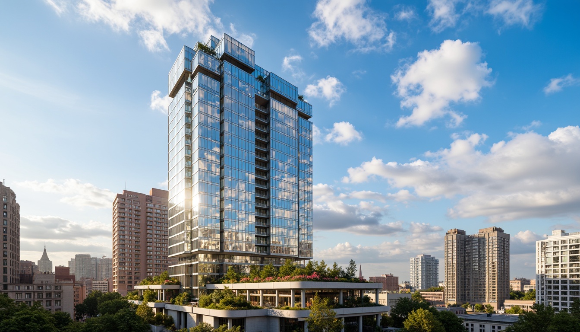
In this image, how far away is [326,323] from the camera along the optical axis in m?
66.8

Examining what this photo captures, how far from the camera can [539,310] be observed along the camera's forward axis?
230ft

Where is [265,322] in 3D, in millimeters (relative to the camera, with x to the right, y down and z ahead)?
(-4935, 31024, 76688)

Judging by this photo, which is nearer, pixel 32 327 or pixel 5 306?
pixel 32 327

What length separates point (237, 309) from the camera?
239 ft

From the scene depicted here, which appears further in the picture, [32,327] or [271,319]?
[271,319]

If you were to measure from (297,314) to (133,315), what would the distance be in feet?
105

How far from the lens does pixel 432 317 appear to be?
76375mm

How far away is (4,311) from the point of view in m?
69.5

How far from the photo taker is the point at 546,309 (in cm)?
7019

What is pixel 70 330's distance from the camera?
70.8 m

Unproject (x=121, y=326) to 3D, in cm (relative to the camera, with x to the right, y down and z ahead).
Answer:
(-3116, 2957, 7131)

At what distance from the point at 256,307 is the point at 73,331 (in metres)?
33.9

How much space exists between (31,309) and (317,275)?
52753 millimetres

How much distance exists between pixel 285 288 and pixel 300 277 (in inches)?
165

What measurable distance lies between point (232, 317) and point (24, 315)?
112 ft

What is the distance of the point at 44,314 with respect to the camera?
2714 inches

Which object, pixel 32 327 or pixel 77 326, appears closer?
pixel 32 327

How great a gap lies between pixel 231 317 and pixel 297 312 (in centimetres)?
1228

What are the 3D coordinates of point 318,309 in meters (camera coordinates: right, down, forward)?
(5.06, 25.20, 67.94)

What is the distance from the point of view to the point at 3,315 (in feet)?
221
